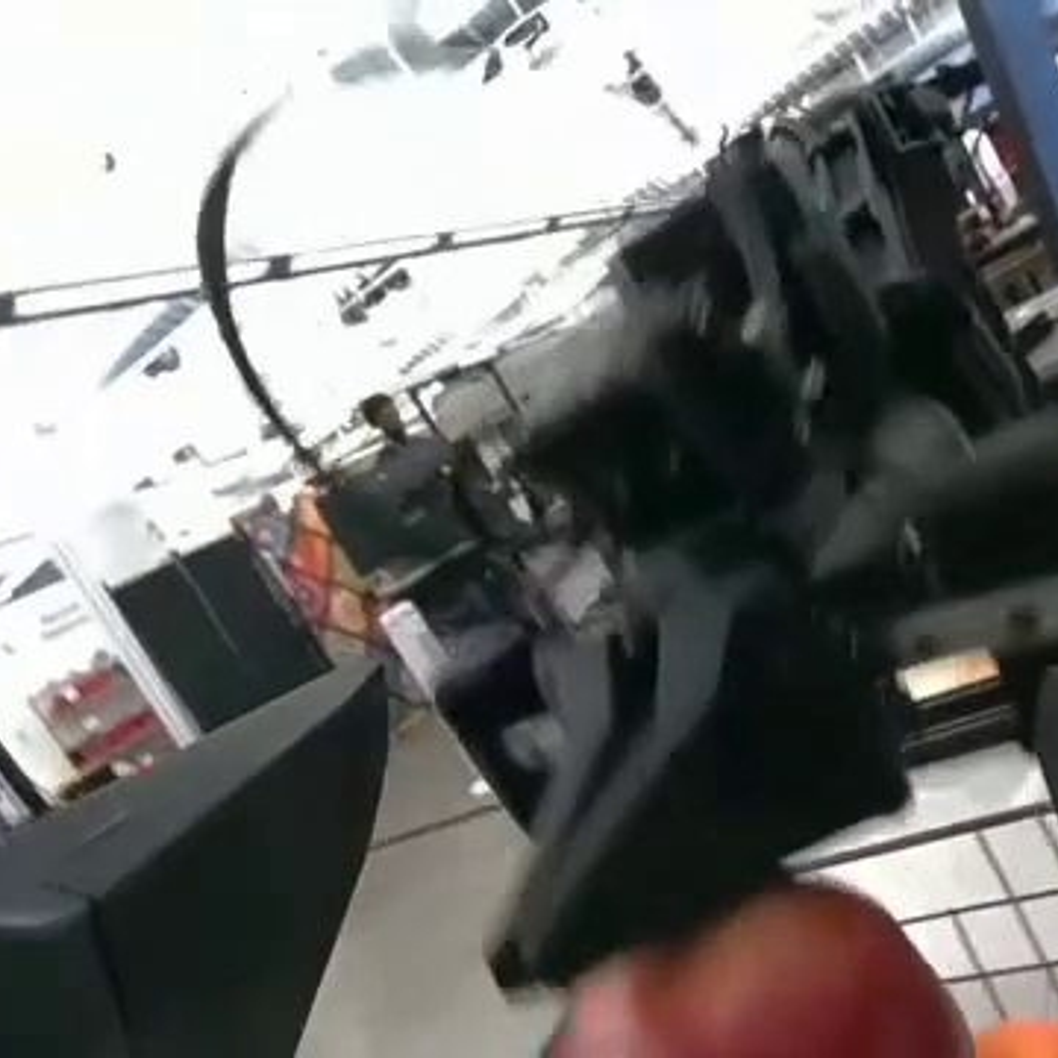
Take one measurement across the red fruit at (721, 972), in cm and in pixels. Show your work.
Real size ≈ 6.1 cm
Opposite edges: (601, 972), (930, 972)
Size in the image = 930 − 601 = 329 px
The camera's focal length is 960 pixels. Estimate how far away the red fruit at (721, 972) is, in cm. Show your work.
Depth = focal length × real size ÷ size in the image = 960 × 6.1 ÷ 329 = 17.8 cm
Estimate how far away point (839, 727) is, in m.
0.18
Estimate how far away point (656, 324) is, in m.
0.20
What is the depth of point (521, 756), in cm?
26.4
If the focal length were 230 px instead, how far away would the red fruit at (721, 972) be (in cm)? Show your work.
Depth = focal length × real size ÷ size in the image = 230 × 6.1 ÷ 329 = 4.3 cm
